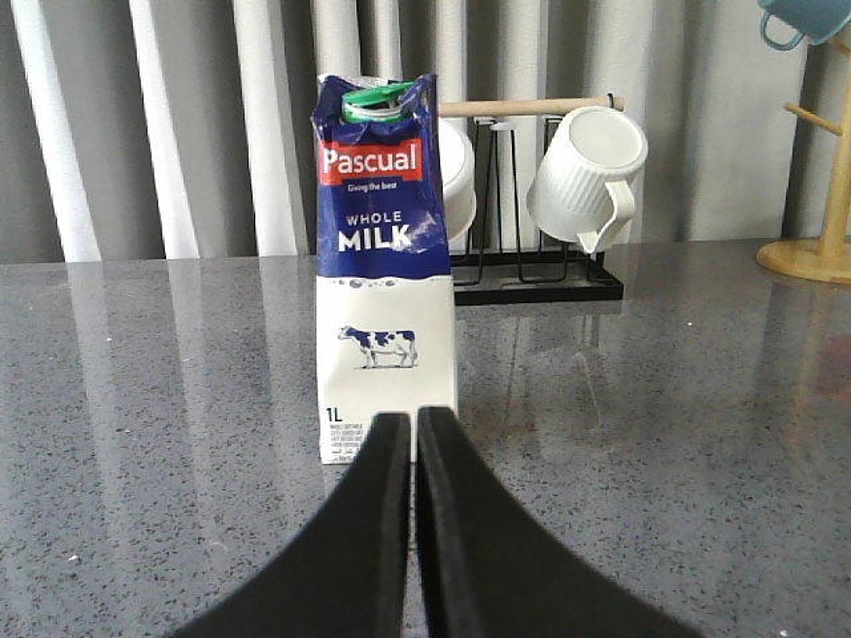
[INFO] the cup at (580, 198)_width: 83mm
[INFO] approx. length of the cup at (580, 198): 117mm
